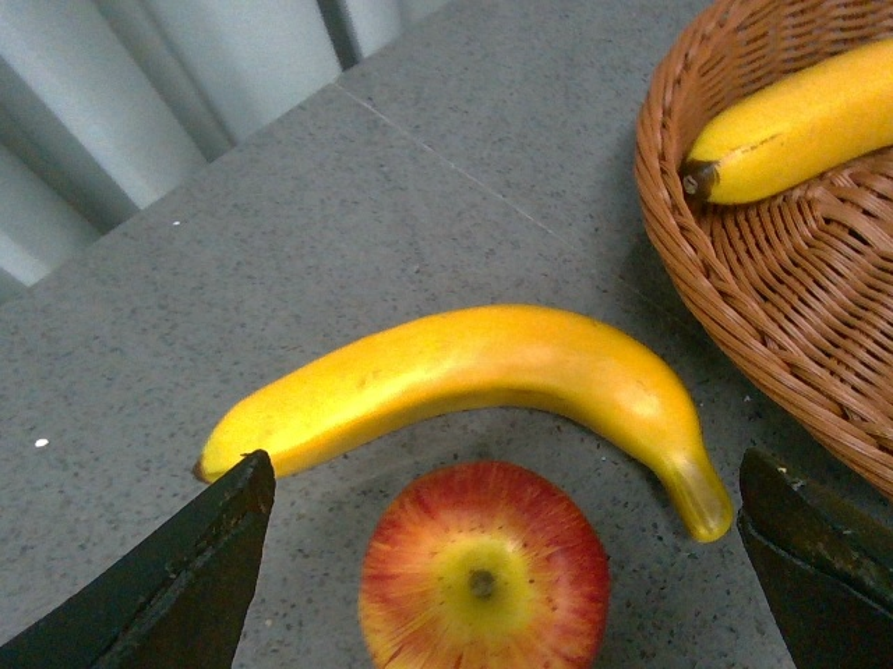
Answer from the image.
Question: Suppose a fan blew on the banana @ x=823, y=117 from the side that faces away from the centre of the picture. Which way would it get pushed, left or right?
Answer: Left

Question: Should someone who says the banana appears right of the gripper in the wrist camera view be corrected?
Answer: No

